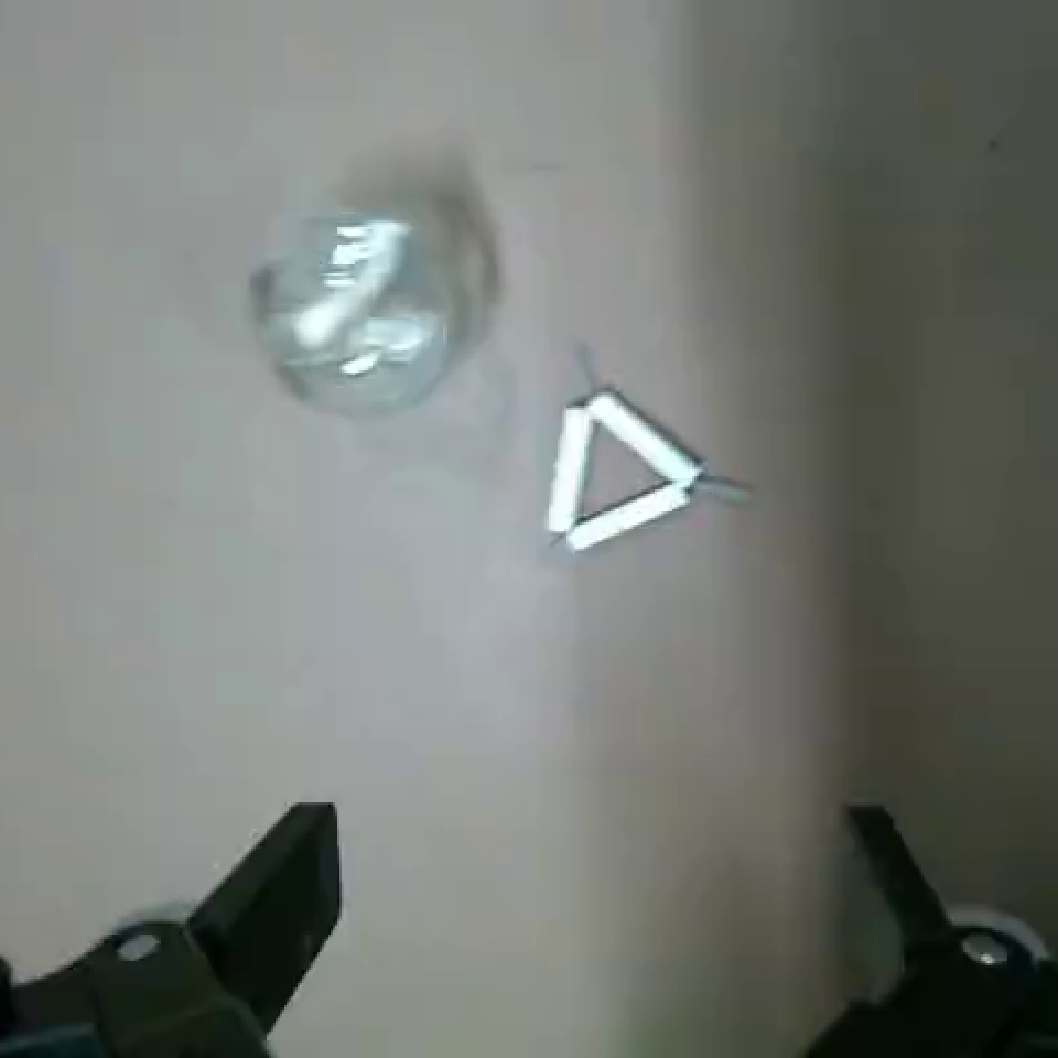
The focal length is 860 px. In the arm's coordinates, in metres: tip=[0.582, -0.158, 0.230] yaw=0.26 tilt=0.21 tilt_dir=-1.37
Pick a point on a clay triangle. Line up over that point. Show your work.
Clay triangle: at (613, 474)
Spot straight below the gripper: (637, 480)
Offset right in the image ≈ -0.011 m
Offset up in the image ≈ 0.003 m
Image right, in the arm's axes = (cos(yaw), sin(yaw)) = (cos(0.26), sin(0.26)) = (0.966, 0.257)
Image up, in the arm's axes = (-sin(yaw), cos(yaw)) = (-0.257, 0.966)
Move = offset right · image right + offset up · image up = -0.011 · (0.966, 0.257) + 0.003 · (-0.257, 0.966) = (-0.011, 0.000) m
New position = tip + move = (0.582, -0.158) + (-0.011, 0.000) = (0.571, -0.158) m
Distance to move = √((-0.011)² + 0.000²) = 0.011 m
Lined up to begin with (within 0.02 m)? 0.011 < 0.02, so yes
